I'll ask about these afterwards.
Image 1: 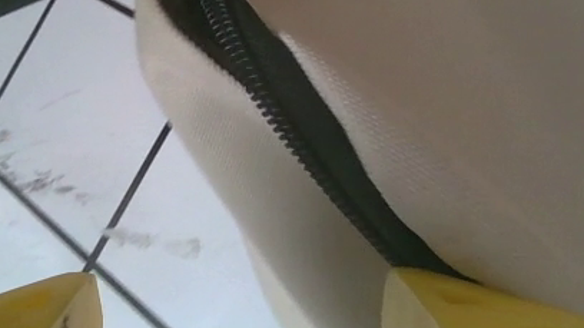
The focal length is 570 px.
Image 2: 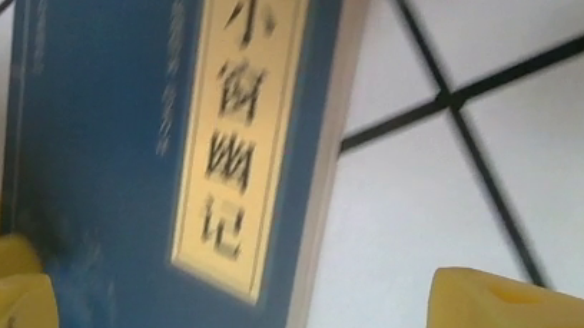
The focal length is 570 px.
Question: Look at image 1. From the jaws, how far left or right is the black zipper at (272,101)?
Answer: 0.5 cm right, approximately.

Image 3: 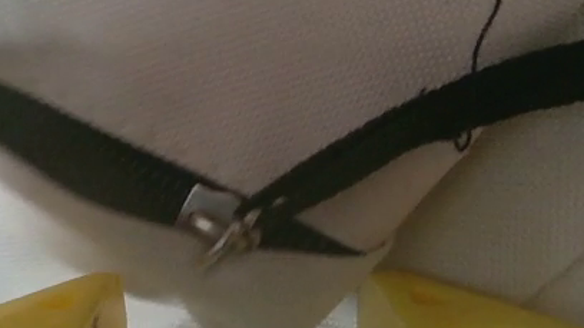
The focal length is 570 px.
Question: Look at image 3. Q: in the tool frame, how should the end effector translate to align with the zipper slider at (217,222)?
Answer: That's 0.4 cm left and 1.1 cm up.

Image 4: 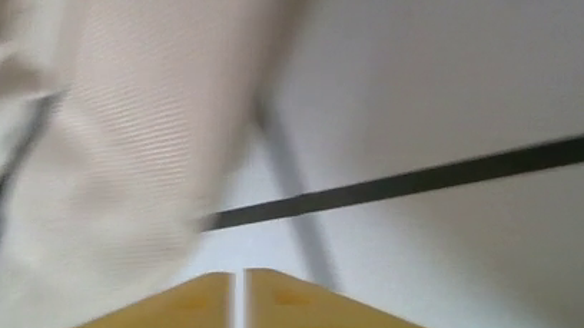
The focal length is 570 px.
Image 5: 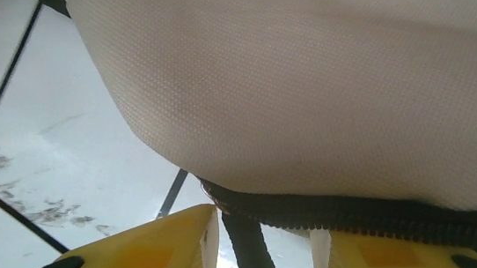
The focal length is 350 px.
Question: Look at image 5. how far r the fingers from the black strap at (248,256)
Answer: roughly 1.1 cm

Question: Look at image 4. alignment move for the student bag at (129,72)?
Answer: Move 2.5 cm left and 2.0 cm up.

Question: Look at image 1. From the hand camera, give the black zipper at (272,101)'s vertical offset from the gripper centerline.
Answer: Approximately 3.2 cm up.

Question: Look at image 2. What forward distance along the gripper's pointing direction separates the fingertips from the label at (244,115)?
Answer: About 6.2 cm.

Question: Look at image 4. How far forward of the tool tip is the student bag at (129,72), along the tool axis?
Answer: Something like 4.8 cm.

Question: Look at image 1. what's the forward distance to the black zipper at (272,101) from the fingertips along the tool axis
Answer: Close to 1.0 cm.

